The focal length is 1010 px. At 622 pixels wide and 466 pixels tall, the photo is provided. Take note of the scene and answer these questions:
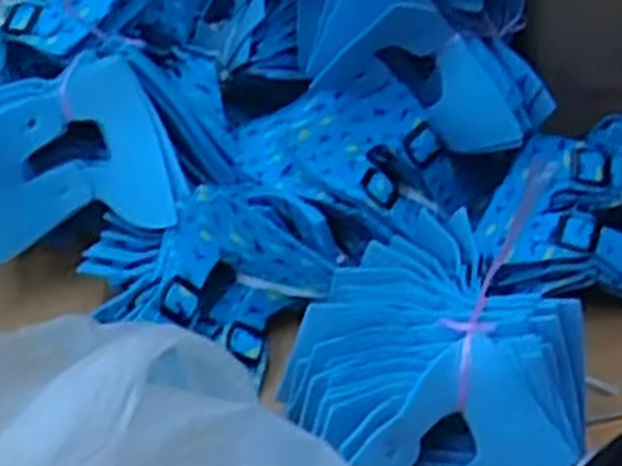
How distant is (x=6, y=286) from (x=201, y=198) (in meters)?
0.284

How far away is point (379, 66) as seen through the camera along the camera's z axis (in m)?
0.805

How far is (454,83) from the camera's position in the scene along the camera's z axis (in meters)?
0.794

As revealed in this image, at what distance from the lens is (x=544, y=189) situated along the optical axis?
0.787 m

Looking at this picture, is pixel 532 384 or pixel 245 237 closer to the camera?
pixel 532 384

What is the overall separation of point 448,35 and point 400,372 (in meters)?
0.303

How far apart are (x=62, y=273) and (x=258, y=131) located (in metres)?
0.229

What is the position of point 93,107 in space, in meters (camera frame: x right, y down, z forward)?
(-0.167, -0.097, 0.784)

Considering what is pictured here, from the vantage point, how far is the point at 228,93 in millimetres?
931

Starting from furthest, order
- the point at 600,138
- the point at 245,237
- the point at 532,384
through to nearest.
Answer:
the point at 600,138 → the point at 245,237 → the point at 532,384

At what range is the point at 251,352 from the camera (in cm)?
75.4

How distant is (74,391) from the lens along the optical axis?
20.73 inches

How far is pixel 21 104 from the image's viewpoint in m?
0.786

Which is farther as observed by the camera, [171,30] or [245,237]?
[171,30]

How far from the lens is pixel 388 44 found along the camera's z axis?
2.508 ft

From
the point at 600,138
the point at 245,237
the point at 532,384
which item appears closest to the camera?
the point at 532,384

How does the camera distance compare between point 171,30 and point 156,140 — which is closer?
point 156,140

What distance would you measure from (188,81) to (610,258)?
37.1cm

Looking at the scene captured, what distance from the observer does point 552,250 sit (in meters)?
0.763

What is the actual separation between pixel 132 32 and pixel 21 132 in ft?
0.447

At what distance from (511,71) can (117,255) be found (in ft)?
1.115

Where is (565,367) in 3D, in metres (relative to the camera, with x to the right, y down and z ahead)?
(0.156, 0.083, 0.616)

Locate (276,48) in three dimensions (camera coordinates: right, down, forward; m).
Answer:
(-0.029, -0.158, 0.869)
